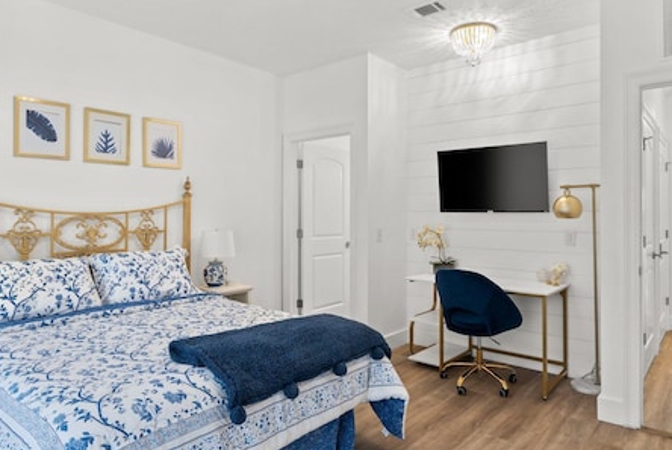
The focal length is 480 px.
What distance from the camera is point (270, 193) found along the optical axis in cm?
489

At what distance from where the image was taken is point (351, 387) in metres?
2.50

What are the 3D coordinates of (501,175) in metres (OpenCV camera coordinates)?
(1.41, -0.42, 3.98)

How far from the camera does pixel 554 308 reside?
3.81 metres

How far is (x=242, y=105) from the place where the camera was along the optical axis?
467cm

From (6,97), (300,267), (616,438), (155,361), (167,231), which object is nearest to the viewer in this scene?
(155,361)

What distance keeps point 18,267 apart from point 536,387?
3.56m

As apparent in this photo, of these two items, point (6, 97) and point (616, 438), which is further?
point (6, 97)

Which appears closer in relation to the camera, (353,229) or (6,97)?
(6,97)

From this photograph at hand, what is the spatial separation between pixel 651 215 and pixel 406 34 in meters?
2.60

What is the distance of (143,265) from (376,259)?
6.46 feet

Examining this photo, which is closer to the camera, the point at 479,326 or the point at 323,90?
the point at 479,326

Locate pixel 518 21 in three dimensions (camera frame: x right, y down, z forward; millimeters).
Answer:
(1375, -1523, 3515)

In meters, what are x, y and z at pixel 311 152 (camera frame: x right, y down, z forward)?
(-0.25, -0.77, 5.11)

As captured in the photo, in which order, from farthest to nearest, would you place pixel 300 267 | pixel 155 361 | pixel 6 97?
pixel 300 267, pixel 6 97, pixel 155 361

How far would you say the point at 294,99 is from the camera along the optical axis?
4.89 m

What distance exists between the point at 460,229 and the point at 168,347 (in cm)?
287

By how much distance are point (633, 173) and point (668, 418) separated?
1565mm

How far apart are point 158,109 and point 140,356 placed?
2.49 metres

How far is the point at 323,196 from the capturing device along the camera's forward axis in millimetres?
5290

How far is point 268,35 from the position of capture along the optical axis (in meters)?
3.95

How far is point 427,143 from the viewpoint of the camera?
4.59 meters

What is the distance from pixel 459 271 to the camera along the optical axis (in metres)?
3.42
